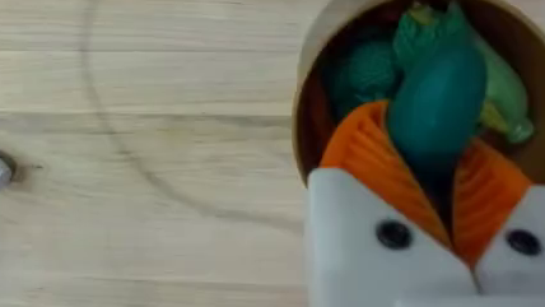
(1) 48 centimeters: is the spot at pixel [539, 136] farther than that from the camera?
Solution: No
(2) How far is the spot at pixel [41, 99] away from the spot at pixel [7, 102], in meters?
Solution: 0.028
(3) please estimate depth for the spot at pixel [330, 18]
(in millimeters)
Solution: 322
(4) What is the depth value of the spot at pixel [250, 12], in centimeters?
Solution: 33.0
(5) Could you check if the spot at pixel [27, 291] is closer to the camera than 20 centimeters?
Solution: No
